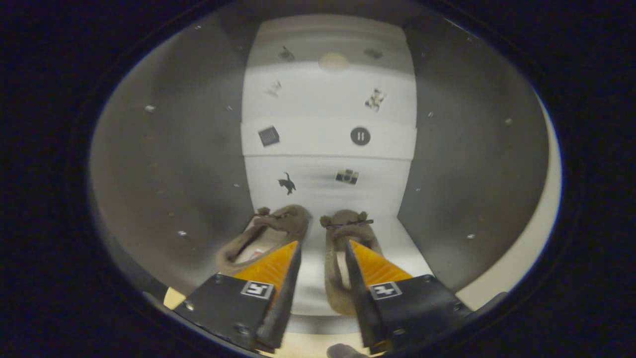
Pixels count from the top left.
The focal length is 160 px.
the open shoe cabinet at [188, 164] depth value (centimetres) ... 16.2
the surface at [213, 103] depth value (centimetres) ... 19.2
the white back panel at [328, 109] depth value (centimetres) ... 28.3
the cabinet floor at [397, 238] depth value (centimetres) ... 29.4
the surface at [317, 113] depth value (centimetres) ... 28.7
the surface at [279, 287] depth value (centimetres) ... 6.6
